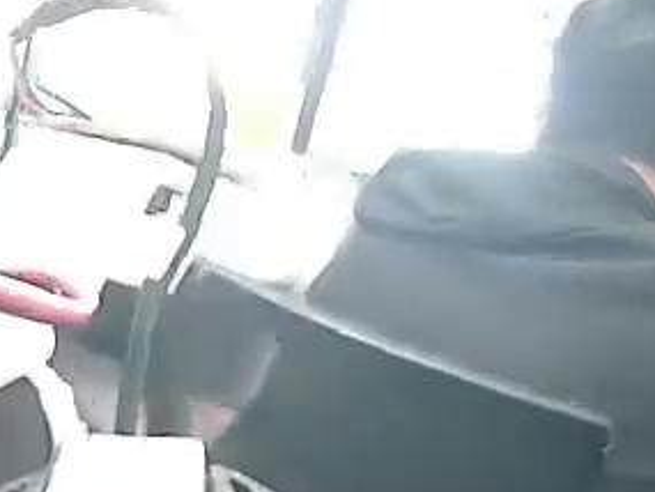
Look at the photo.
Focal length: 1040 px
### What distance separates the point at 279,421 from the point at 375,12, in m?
roughly 2.228 m

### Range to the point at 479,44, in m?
I'd estimate 2.743 m.

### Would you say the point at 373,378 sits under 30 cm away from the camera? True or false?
false

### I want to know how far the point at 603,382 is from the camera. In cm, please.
That's 85.2 cm.

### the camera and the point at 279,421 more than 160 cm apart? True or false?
false

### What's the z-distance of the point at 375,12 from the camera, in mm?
Around 2893 mm.

